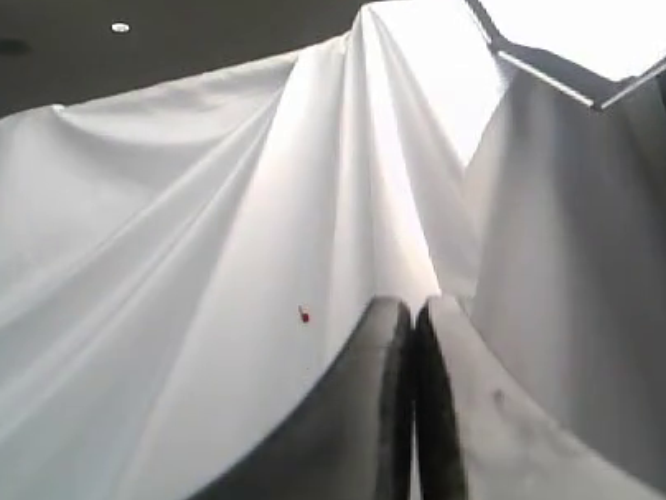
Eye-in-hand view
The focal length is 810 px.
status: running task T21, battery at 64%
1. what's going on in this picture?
a gripper's two fingers reach up in front of big folds of white and grey cloth, with a dark ceiling and a bright area above.
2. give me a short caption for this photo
a gripper points up toward draped white fabric under a dark ceiling.
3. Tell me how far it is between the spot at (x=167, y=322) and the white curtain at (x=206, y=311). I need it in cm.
Approx. 5.3 cm
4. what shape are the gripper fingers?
long and tapered, narrowing toward the tips
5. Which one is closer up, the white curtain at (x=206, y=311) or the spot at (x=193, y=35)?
The white curtain at (x=206, y=311)
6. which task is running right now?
the task running is T21.
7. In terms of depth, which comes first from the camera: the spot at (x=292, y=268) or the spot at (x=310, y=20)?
The spot at (x=292, y=268)
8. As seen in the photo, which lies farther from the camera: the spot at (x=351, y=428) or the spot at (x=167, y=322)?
The spot at (x=167, y=322)
